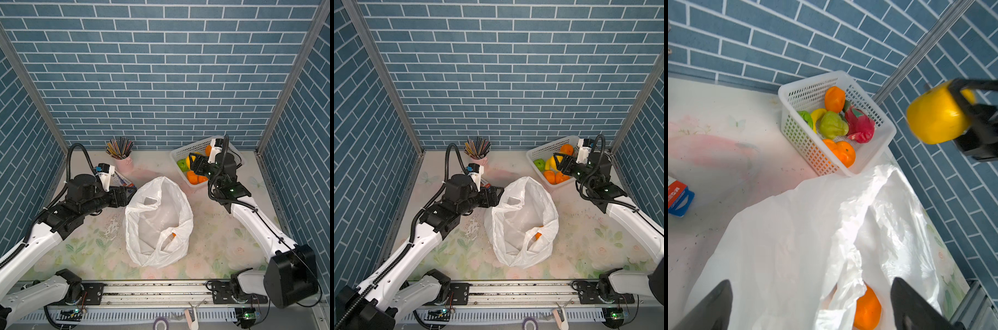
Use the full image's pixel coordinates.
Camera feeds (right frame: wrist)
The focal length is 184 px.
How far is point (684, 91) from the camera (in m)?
0.414
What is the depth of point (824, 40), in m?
0.509
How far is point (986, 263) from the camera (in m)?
0.600
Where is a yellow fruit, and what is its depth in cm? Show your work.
Pixel: (936, 114)
Edges: (924, 93), (948, 140)
Size in pixels = sqrt((948 - 924)^2 + (140 - 93)^2) = 53 px
Real size ≈ 6.7 cm
Distance from the camera = focal length * real size / size in pixels = 184 * 6.7 / 53 = 23.3 cm
